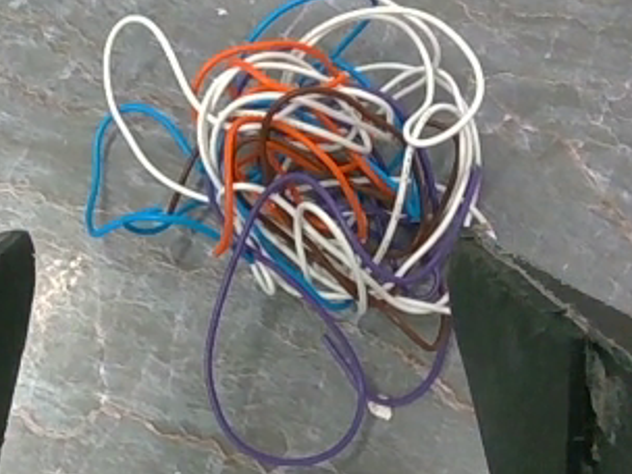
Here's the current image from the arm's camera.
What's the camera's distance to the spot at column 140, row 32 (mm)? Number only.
261
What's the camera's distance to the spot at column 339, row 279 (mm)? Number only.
223
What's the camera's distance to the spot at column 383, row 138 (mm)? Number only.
229
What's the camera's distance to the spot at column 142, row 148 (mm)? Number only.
251
